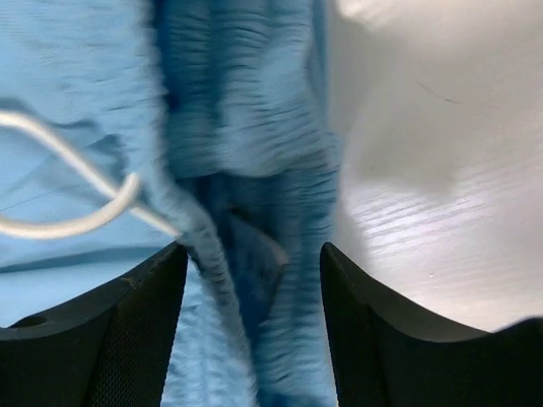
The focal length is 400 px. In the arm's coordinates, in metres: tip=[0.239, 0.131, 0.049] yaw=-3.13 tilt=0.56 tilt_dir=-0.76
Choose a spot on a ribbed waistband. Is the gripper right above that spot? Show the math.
Ribbed waistband: at (239, 102)
Where the gripper would land: (273, 226)
Gap right in the picture ≈ -0.011 m
Gap up in the picture ≈ 0.051 m
Picture right, in the arm's axes = (cos(yaw), sin(yaw)) = (cos(-3.13), sin(-3.13)) = (-1.000, -0.012)
Picture up, in the arm's axes = (-sin(yaw), cos(yaw)) = (0.012, -1.000)
Move = gap right × picture right + gap up × picture up = -0.011 × (-1.000, -0.012) + 0.051 × (0.012, -1.000) = (0.012, -0.051) m
New position = tip + move = (0.239, 0.131) + (0.012, -0.051) = (0.251, 0.080) m
Distance to move = √(0.012² + (-0.051)²) = 0.052 m
Lined up (within 0.02 m)? 0.052 ≥ 0.02, so no
